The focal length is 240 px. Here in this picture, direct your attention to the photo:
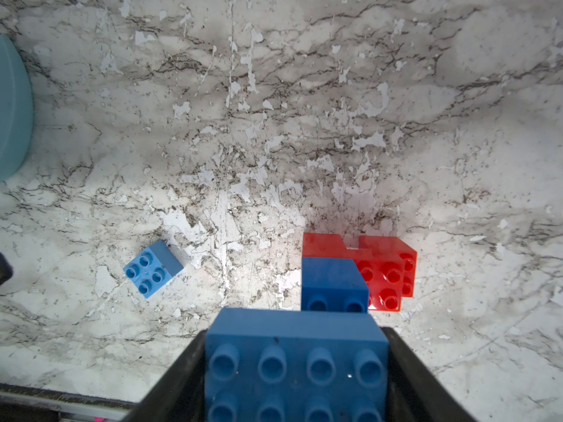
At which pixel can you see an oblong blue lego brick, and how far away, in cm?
[297, 364], 6.7 cm

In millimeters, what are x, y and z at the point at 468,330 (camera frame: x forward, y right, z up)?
(201, 163, -97)

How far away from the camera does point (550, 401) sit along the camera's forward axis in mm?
203

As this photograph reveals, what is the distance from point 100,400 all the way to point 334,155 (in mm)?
330

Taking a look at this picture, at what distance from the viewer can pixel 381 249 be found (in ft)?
0.537

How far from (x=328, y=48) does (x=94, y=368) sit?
1.165ft

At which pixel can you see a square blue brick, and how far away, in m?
(334,282), 0.108 m

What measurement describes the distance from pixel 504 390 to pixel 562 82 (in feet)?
0.792

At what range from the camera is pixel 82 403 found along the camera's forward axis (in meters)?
0.255

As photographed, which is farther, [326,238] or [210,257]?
[210,257]

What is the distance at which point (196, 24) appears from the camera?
185 mm

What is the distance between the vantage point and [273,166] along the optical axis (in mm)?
197

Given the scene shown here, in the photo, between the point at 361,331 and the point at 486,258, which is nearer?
the point at 361,331

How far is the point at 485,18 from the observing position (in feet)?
0.540

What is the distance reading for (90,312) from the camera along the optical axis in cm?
23.9

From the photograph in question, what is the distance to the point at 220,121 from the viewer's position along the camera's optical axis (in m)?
0.196

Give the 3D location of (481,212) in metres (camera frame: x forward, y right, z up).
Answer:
(0.184, 0.161, -0.001)

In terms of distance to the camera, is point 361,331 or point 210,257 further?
point 210,257

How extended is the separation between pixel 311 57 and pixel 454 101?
0.113 m
